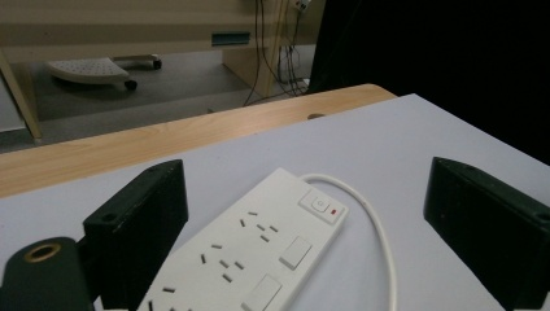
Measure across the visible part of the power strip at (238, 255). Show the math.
Real size ≈ 8.5 cm
Endpoints: (202, 229), (292, 295)
Size in pixels = √((292 - 202)² + (295 - 229)²) = 112 px
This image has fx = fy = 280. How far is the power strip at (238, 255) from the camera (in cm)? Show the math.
Depth = focal length · real size / size in pixels = 280 · 8.5 / 112 = 21.2 cm
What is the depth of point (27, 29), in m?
0.989
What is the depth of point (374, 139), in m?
0.422
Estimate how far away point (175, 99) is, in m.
1.614
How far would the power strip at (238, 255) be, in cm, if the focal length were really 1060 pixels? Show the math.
Depth = focal length · real size / size in pixels = 1060 · 8.5 / 112 = 80.4 cm
